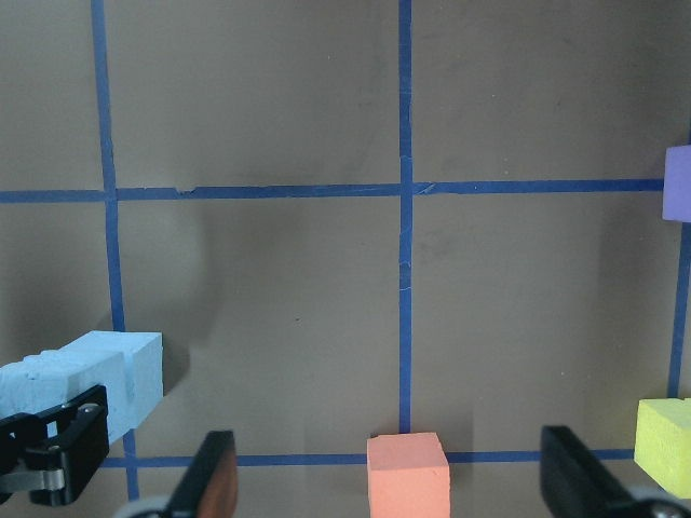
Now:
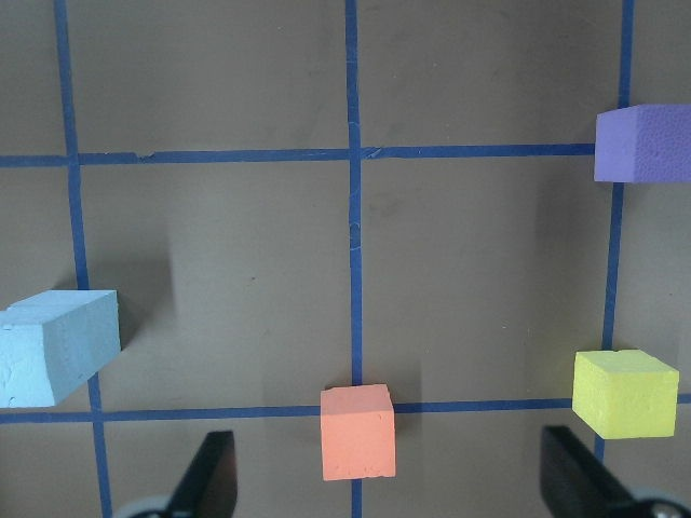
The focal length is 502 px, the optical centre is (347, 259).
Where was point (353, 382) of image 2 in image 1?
[401, 430]
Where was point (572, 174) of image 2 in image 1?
[639, 211]
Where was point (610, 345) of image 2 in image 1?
[676, 393]
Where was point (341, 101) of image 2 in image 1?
[393, 135]
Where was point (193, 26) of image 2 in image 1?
[239, 56]
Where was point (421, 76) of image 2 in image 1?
[479, 107]
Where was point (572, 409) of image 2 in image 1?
[634, 460]
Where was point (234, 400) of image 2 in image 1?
[275, 447]
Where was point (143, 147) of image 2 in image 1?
[183, 182]
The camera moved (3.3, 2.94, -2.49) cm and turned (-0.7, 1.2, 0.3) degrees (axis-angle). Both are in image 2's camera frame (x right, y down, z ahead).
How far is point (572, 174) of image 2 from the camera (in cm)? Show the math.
In image 1: (639, 211)
Lens distortion: small
Without the rotation = (639, 211) rotated by (0.7, -1.2, -0.3) degrees = (625, 204)
Parallax in x = 625 - 572 = 53 px
Pixels from centre = 625 - 347 = 278 px
Depth = (focal length * move right - pixels from centre * move ahead) / parallax = (502 * 3.3 - 278 * (-2.49)) / 53 = (1656.6 - (-692.22)) / 53 = 2348.82 / 53 = 44.3 cm
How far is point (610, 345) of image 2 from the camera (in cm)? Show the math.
In image 1: (676, 393)
Lens distortion: small
Without the rotation = (676, 393) rotated by (0.7, -1.2, -0.3) degrees = (661, 383)
Parallax in x = 661 - 610 = 51 px
Pixels from centre = 661 - 347 = 314 px
Depth = (focal length * move right - pixels from centre * move ahead) / parallax = (502 * 3.3 - 314 * (-2.49)) / 51 = (1656.6 - (-781.86)) / 51 = 2438.46 / 51 = 47.8 cm
